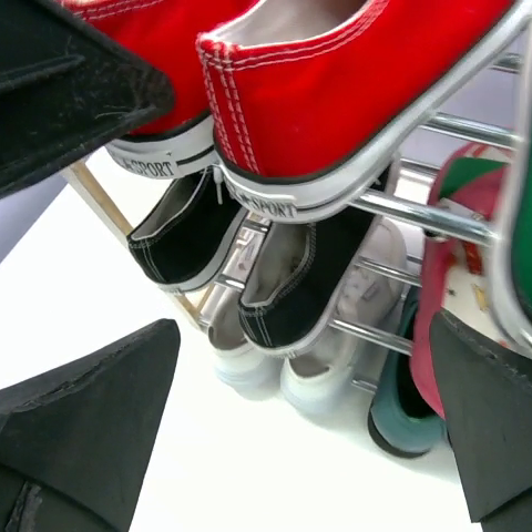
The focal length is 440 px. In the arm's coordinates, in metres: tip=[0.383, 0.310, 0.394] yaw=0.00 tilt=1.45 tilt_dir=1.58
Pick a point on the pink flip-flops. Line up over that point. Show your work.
Pink flip-flops: at (449, 266)
Spot straight below the gripper: (336, 477)
Gap right in the image ≈ 0.091 m
Gap up in the image ≈ 0.104 m
Image right, in the arm's axes = (cos(yaw), sin(yaw)) = (cos(0.00), sin(0.00)) = (1.000, 0.000)
Image up, in the arm's axes = (-sin(yaw), cos(yaw)) = (0.000, 1.000)
Move = gap right · image right + gap up · image up = 0.091 · (1.000, 0.000) + 0.104 · (0.000, 1.000) = (0.091, 0.104) m
Target = tip + move = (0.383, 0.310) + (0.091, 0.104) = (0.474, 0.414) m
Length of the move = √(0.091² + 0.104²) = 0.138 m
Lined up before the move (within 0.02 m)? 0.138 ≥ 0.02, so no
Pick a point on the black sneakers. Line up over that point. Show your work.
Black sneakers: at (183, 238)
Spot straight below the gripper: (336, 477)
Gap right in the image ≈ -0.098 m
Gap up in the image ≈ 0.125 m
Image right, in the arm's axes = (cos(yaw), sin(yaw)) = (cos(0.00), sin(0.00)) = (1.000, 0.000)
Image up, in the arm's axes = (-sin(yaw), cos(yaw)) = (0.000, 1.000)
Move = gap right · image right + gap up · image up = -0.098 · (1.000, 0.000) + 0.125 · (0.000, 1.000) = (-0.098, 0.125) m
Target = tip + move = (0.383, 0.310) + (-0.098, 0.125) = (0.285, 0.435) m
Length of the move = √((-0.098)² + 0.125²) = 0.159 m
Lined up before the move (within 0.02 m)? 0.159 ≥ 0.02, so no
